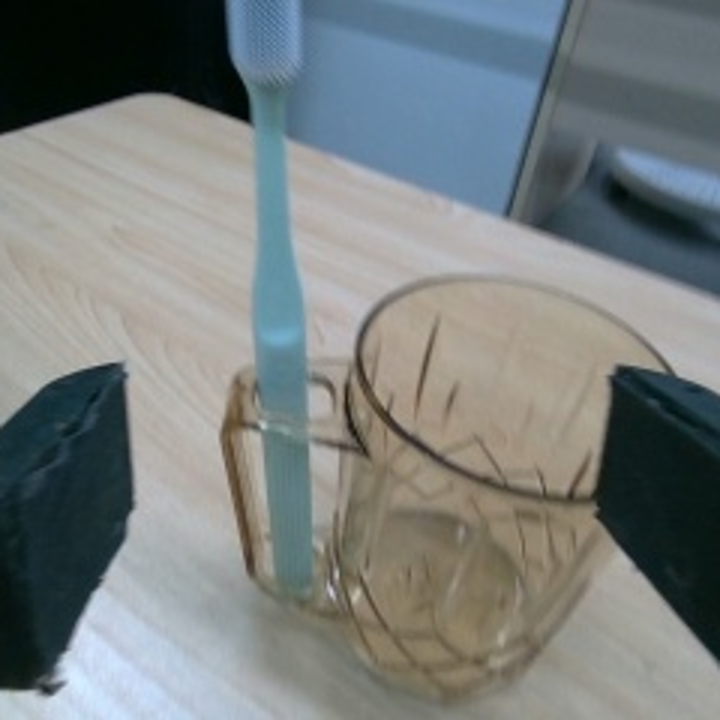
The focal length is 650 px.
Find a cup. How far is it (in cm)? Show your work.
Position in the image: (451, 433)
Edge pixels: (360, 655), (482, 276)
Size in pixels = sqrt((482 - 360)^2 + (655 - 276)^2) = 398 px
True size: about 11.6 cm
Depth = focal length * true size / size in pixels = 650 * 11.6 / 398 = 18.9 cm
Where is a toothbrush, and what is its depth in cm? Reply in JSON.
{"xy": [289, 472], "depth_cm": 17.0}
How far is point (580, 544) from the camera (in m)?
0.140
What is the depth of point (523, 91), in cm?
137.1
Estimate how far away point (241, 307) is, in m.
0.333
